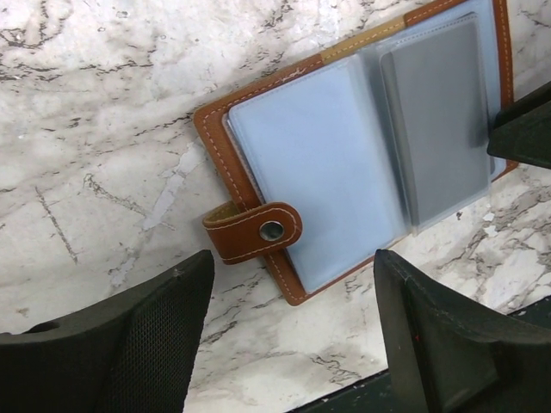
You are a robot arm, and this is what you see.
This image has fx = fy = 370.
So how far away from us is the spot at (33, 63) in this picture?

5.1 in

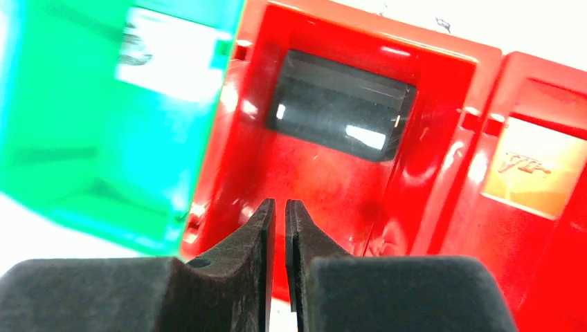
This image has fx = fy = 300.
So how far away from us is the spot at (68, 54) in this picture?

7.2 in

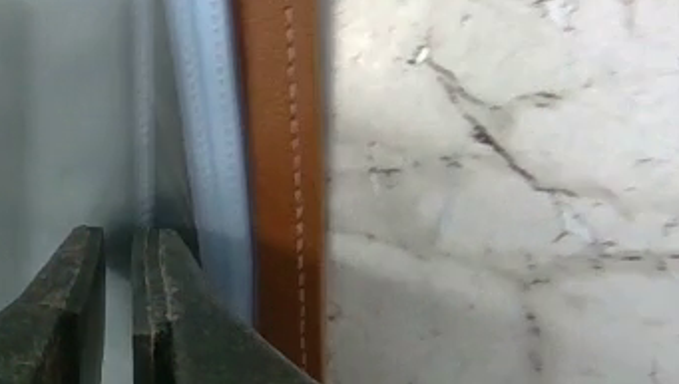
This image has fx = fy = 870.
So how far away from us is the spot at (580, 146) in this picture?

5.1 in

